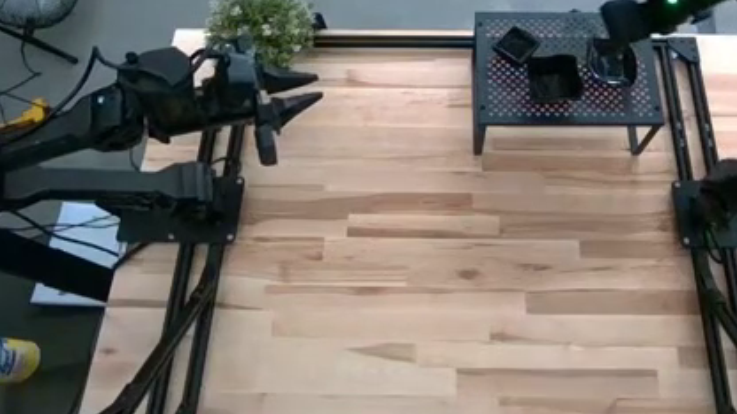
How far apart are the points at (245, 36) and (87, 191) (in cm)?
34.7
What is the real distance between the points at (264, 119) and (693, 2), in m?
0.56
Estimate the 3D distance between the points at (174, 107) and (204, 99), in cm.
4.8
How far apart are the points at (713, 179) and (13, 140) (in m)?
0.99
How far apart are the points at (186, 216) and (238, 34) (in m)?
0.36
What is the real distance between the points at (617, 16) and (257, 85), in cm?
48.1
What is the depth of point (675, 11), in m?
0.73
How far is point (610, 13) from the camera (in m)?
0.74
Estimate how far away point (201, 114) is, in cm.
70.0
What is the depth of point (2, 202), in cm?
75.1
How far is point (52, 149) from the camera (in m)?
0.70
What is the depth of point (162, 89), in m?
0.62
